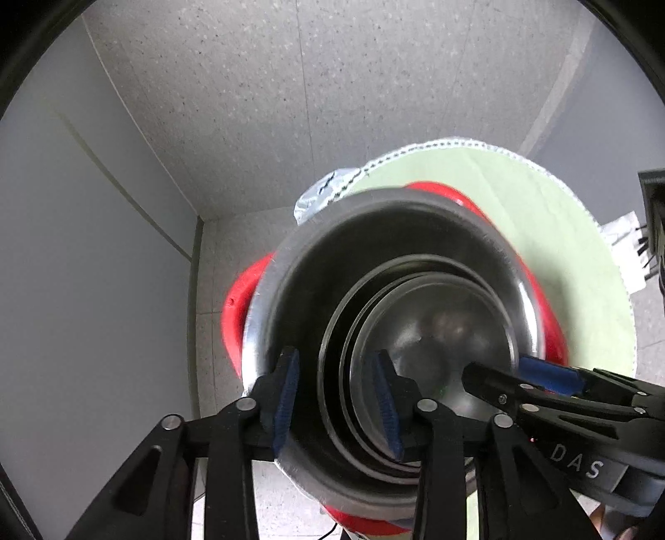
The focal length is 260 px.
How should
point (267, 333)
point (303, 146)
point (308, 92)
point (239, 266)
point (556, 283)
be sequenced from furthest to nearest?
point (239, 266)
point (303, 146)
point (308, 92)
point (556, 283)
point (267, 333)

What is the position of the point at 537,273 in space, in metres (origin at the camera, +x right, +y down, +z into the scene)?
(0.272, -0.022, 0.273)

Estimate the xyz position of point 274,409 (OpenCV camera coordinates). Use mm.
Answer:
(-20, 40, 78)

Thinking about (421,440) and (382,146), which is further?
(382,146)

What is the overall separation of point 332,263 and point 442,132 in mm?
1158

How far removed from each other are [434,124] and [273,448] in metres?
1.21

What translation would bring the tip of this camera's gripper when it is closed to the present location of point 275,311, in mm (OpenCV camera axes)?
(-30, -24, -4)

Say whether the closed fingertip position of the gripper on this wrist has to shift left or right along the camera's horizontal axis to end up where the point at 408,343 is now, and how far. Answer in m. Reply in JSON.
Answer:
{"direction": "right", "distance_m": 0.046}

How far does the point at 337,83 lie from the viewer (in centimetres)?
68.0

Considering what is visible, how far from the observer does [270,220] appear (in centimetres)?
143.4

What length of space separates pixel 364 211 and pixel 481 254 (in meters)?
0.08

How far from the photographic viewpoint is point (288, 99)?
2.362 ft

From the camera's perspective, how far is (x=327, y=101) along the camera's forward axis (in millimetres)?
758

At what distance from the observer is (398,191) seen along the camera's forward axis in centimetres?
14.2

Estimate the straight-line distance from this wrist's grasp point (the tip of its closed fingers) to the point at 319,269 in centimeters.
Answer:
4.7

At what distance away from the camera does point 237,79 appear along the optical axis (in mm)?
585

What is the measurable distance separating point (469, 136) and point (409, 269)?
1.23 m

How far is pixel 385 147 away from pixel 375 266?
109.9 cm

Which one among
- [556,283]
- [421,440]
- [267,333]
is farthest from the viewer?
[556,283]

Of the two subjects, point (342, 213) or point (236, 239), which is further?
point (236, 239)

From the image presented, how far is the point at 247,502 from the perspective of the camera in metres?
0.04

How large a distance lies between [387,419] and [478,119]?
49.98 inches

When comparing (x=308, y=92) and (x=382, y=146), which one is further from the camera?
(x=382, y=146)

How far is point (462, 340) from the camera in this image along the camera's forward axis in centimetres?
15.3

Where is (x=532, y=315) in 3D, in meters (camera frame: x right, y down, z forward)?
(0.137, 0.018, 0.143)

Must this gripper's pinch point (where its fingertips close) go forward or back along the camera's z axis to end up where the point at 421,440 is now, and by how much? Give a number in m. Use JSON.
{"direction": "back", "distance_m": 0.066}

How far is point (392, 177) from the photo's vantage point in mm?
316
